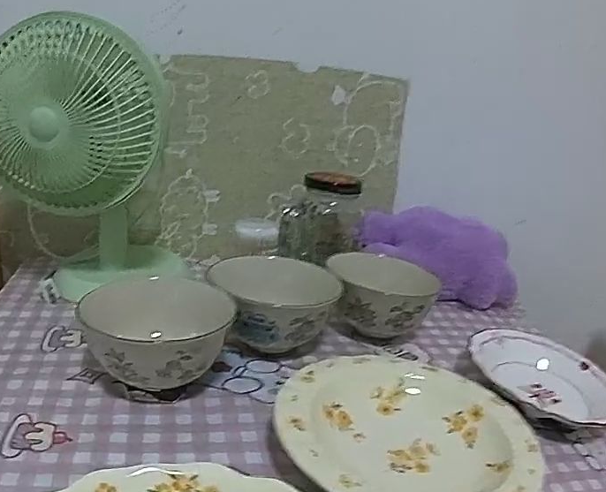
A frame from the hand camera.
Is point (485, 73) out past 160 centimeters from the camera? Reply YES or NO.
NO
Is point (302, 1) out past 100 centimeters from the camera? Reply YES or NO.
NO
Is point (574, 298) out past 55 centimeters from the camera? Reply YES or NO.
YES
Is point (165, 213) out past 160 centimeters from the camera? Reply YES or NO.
NO
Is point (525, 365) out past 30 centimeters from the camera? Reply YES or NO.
YES
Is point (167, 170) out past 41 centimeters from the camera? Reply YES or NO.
YES
